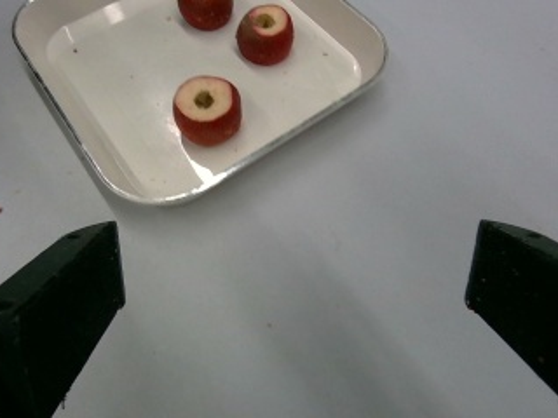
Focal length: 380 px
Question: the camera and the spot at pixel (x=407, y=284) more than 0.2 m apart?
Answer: nope

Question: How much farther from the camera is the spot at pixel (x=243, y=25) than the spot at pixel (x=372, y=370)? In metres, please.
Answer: 0.045 m

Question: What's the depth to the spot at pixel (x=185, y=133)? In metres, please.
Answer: 0.167 m

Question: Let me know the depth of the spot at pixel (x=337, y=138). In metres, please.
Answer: 0.185 m

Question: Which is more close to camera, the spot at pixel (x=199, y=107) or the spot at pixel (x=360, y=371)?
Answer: the spot at pixel (x=360, y=371)

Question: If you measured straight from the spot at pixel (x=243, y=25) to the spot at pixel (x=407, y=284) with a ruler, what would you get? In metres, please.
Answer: 0.144 m

